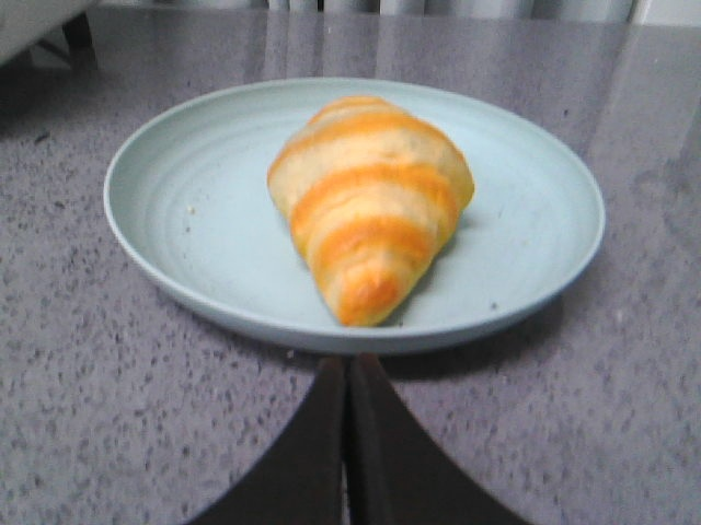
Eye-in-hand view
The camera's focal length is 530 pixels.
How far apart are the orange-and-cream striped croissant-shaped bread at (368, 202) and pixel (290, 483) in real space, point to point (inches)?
5.1 in
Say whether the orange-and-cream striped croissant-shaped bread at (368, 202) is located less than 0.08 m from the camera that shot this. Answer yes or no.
No
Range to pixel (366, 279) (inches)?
7.0 in
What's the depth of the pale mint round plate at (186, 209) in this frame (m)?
0.237 m
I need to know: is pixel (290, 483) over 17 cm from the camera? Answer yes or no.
No
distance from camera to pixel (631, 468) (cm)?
15.0 cm
